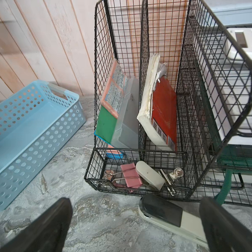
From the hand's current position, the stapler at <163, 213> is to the right.
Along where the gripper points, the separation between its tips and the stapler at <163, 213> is 0.075 m.
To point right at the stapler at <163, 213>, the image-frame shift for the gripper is down.
